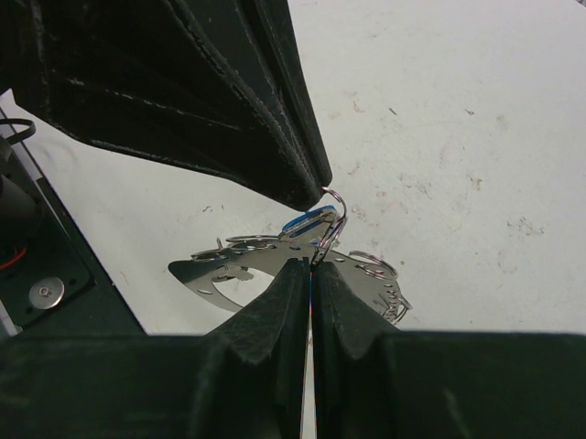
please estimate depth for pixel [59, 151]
Approx. 436 mm

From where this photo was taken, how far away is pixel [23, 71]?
Approx. 96 mm

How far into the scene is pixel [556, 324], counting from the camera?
Approx. 352 mm

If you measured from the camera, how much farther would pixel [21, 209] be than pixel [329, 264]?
Approx. 227 mm

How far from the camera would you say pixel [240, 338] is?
Approx. 76 mm

